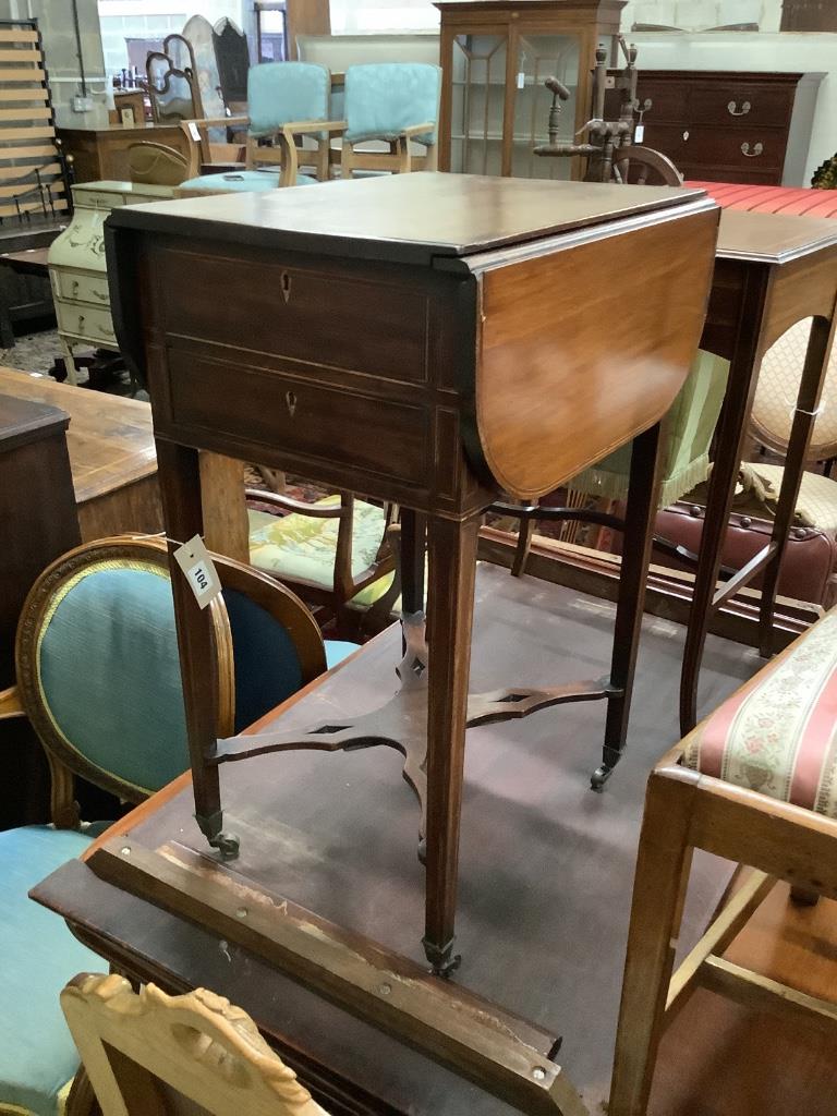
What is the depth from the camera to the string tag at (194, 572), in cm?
100.3
